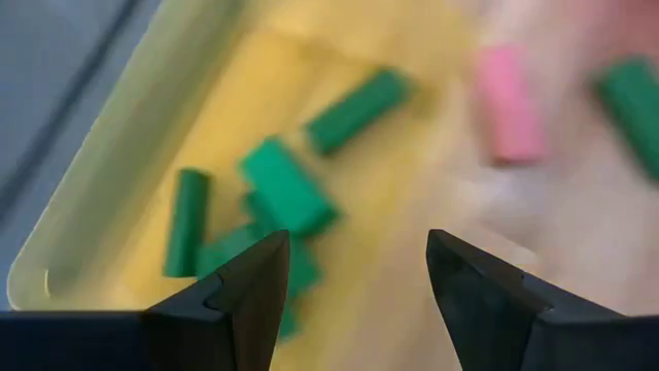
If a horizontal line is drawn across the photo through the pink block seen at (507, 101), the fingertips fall below it.
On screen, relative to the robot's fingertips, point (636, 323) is lower.
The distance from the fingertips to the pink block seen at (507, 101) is 5.9 inches.
